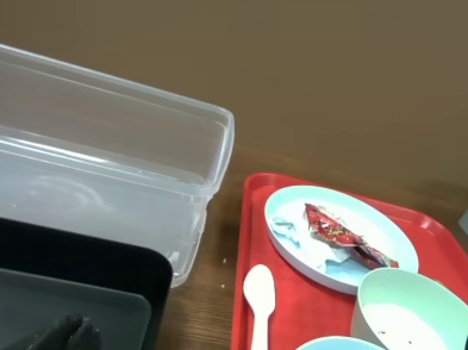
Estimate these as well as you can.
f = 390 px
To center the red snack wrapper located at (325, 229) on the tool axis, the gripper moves 4.4 cm to the right and 13.3 cm down.
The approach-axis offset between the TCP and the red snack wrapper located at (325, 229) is 27.1 cm.
